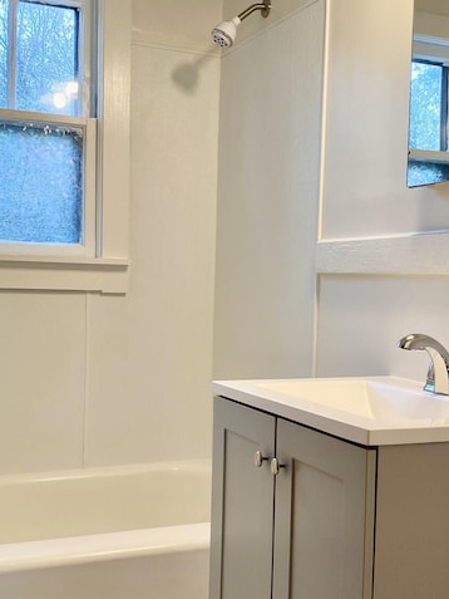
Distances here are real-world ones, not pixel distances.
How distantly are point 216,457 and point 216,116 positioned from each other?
1.61m

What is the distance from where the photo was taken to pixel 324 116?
2317 mm

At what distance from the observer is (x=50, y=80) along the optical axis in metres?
2.82

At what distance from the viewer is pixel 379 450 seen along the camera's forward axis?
4.14ft

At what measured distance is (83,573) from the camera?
2.05 metres

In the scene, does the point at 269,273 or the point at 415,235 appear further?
the point at 269,273

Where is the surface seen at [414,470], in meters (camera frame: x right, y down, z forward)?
(0.30, 0.27, 1.28)

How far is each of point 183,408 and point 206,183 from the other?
84 centimetres

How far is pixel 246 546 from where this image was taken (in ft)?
5.42

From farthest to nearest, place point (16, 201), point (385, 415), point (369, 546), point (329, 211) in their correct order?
point (16, 201)
point (329, 211)
point (385, 415)
point (369, 546)

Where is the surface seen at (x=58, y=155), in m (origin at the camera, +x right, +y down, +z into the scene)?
(-0.57, -0.49, 2.83)

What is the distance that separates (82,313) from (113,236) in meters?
0.29

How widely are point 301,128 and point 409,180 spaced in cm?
60

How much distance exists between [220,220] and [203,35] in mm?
667

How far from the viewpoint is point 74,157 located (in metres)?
2.86

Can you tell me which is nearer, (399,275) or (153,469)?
(399,275)

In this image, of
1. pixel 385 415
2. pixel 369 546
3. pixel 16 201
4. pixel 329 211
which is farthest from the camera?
pixel 16 201

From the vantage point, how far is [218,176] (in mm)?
3032

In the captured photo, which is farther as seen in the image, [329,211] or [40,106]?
[40,106]

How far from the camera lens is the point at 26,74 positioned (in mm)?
2780

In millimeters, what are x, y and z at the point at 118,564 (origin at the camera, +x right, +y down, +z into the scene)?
(-275, 688, 2087)

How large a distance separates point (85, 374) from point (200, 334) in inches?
18.0

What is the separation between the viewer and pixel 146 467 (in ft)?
9.52
